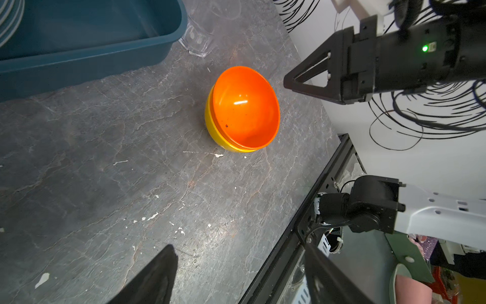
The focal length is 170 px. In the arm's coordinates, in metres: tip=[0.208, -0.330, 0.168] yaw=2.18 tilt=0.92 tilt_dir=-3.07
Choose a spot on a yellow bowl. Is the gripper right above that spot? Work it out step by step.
Yellow bowl: at (220, 139)
Spot straight below the gripper: (170, 228)
Offset right in the picture ~ 0.042 m
Offset up in the picture ~ 0.107 m
Picture right, in the arm's axes = (cos(yaw), sin(yaw)) = (cos(2.18), sin(2.18)) = (-0.572, 0.820)
Picture up, in the arm's axes = (-sin(yaw), cos(yaw)) = (-0.820, -0.572)
Move = offset right * picture right + offset up * picture up = 0.042 * (-0.572, 0.820) + 0.107 * (-0.820, -0.572) = (-0.112, -0.027) m
Goal = tip + move = (0.208, -0.330) + (-0.112, -0.027) = (0.096, -0.357) m
Distance to move = sqrt((-0.112)**2 + (-0.027)**2) = 0.115 m
Lined up (within 0.02 m)? 0.115 >= 0.02, so no
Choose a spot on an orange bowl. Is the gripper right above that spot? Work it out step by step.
Orange bowl: at (245, 109)
Spot straight below the gripper: (170, 228)
Offset right in the picture ~ 0.087 m
Offset up in the picture ~ 0.166 m
Picture right, in the arm's axes = (cos(yaw), sin(yaw)) = (cos(2.18), sin(2.18)) = (-0.572, 0.820)
Picture up, in the arm's axes = (-sin(yaw), cos(yaw)) = (-0.820, -0.572)
Move = offset right * picture right + offset up * picture up = 0.087 * (-0.572, 0.820) + 0.166 * (-0.820, -0.572) = (-0.186, -0.024) m
Goal = tip + move = (0.208, -0.330) + (-0.186, -0.024) = (0.022, -0.354) m
Distance to move = sqrt((-0.186)**2 + (-0.024)**2) = 0.188 m
Lined up (within 0.02 m)? 0.188 >= 0.02, so no
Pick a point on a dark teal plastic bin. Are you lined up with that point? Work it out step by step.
Dark teal plastic bin: at (76, 41)
Spot straight below the gripper: (170, 228)
Offset right in the picture ~ -0.130 m
Offset up in the picture ~ 0.204 m
Picture right, in the arm's axes = (cos(yaw), sin(yaw)) = (cos(2.18), sin(2.18)) = (-0.572, 0.820)
Picture up, in the arm's axes = (-sin(yaw), cos(yaw)) = (-0.820, -0.572)
Move = offset right * picture right + offset up * picture up = -0.130 * (-0.572, 0.820) + 0.204 * (-0.820, -0.572) = (-0.093, -0.223) m
Goal = tip + move = (0.208, -0.330) + (-0.093, -0.223) = (0.115, -0.553) m
Distance to move = sqrt((-0.093)**2 + (-0.223)**2) = 0.242 m
Lined up (within 0.02 m)? 0.242 >= 0.02, so no
